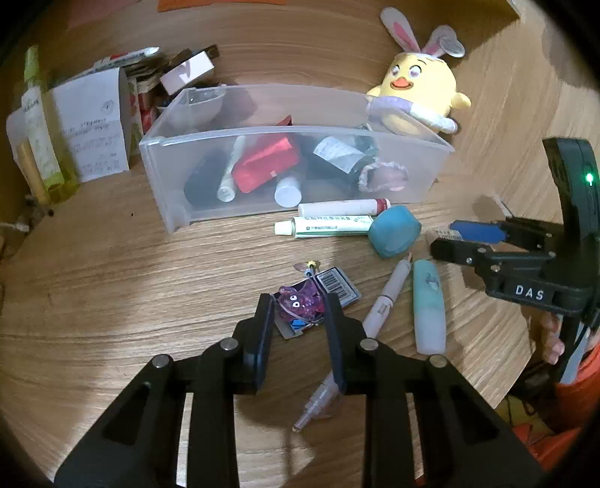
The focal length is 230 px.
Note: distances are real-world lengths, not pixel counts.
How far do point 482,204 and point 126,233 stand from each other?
43.3 centimetres

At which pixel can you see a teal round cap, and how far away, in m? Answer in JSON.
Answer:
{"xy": [394, 231], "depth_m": 0.148}

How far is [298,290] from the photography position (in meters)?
0.134

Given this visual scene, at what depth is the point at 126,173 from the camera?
0.211m

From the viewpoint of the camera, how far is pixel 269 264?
0.154m

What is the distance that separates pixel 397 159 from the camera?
0.563 ft

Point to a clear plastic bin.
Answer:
(180,210)

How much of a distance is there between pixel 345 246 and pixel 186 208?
0.404ft

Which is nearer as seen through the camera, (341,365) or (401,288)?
(341,365)

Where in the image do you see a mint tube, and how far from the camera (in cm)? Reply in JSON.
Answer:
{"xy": [428, 308], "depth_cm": 12.7}

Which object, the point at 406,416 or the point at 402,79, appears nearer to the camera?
the point at 406,416

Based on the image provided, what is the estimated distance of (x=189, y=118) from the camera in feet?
0.711

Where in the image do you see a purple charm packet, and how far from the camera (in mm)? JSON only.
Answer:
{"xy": [300, 302], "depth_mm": 128}

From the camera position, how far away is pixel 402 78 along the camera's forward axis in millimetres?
287

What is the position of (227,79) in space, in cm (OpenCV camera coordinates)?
(-12.0, -27.2, 30.1)

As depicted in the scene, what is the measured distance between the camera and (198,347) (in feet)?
0.363

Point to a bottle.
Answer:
(38, 124)

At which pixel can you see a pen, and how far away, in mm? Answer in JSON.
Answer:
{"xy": [386, 300], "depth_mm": 132}

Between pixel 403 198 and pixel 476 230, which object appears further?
pixel 403 198

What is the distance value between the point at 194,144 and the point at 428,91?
0.361 m

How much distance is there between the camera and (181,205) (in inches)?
5.92

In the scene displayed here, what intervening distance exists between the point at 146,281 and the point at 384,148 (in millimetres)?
198

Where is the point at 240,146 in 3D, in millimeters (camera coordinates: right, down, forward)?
(-36, -59, 130)
